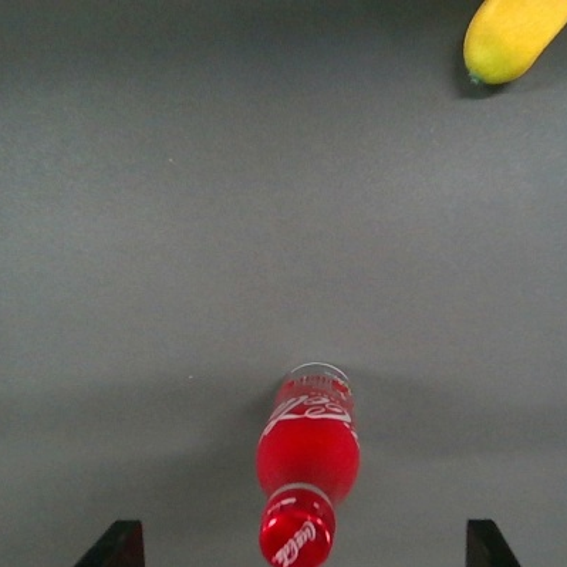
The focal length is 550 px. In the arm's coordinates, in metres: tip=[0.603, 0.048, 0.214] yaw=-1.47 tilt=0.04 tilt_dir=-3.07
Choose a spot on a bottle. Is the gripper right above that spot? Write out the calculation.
Bottle: pixel (306, 458)
Where the gripper would land: (312, 425)
Gap right in the picture ≈ -0.003 m
Gap up in the picture ≈ -0.008 m
Picture right, in the arm's axes = (cos(yaw), sin(yaw)) = (cos(-1.47), sin(-1.47)) = (0.101, -0.995)
Picture up, in the arm's axes = (-sin(yaw), cos(yaw)) = (0.995, 0.101)
Move = gap right × picture right + gap up × picture up = -0.003 × (0.101, -0.995) + (-0.008) × (0.995, 0.101) = (-0.008, 0.002) m
Goal = tip + move = (0.603, 0.048) + (-0.008, 0.002) = (0.595, 0.050) m
Length of the move = √((-0.008)² + 0.002²) = 0.008 m
Lined up (within 0.02 m)? 0.008 < 0.02, so yes
